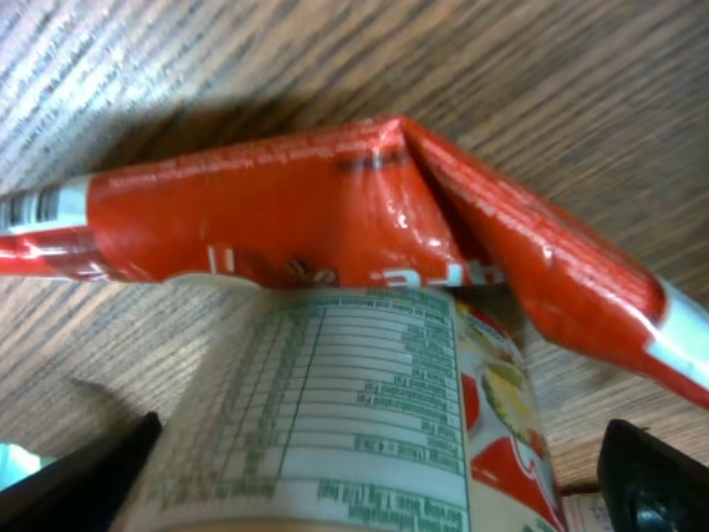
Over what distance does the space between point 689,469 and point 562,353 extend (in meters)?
0.033

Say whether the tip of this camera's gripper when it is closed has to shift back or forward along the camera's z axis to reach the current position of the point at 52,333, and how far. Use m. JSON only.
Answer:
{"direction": "forward", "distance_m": 0.020}

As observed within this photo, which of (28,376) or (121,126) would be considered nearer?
(121,126)

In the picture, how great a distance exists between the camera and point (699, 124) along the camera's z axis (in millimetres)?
71

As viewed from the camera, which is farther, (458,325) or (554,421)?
(554,421)

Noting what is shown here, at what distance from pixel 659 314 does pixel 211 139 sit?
73 millimetres

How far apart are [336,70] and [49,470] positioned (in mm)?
73

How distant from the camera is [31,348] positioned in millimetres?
118

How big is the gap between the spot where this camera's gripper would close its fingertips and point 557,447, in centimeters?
4.9

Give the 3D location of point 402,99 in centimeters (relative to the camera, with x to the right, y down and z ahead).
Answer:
(0.8, -2.6, 7.6)

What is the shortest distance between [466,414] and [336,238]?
2.9 centimetres

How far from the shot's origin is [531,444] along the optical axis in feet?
0.216

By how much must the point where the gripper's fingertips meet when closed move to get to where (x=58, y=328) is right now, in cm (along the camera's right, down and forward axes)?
(-7.3, -2.0, 1.9)

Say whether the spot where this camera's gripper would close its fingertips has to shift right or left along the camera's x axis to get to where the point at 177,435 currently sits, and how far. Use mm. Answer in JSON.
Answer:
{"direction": "left", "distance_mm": 29}

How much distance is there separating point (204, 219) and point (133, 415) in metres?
0.086

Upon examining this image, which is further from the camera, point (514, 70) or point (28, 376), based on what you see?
point (28, 376)

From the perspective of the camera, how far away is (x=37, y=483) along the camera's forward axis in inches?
2.66

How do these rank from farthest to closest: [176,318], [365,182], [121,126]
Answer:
[176,318], [121,126], [365,182]

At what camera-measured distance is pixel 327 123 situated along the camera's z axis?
7.9cm

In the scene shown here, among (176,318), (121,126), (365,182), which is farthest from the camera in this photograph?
(176,318)

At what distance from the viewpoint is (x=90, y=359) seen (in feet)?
0.387

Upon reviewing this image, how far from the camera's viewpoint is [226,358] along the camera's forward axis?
7.5 centimetres

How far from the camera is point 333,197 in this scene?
6.3 cm

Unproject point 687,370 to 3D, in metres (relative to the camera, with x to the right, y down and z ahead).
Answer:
(0.043, 0.014, 0.060)

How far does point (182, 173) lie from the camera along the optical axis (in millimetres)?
64

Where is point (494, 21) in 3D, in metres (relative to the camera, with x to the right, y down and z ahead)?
(0.020, -0.035, 0.068)

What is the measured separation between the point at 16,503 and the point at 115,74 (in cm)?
6.4
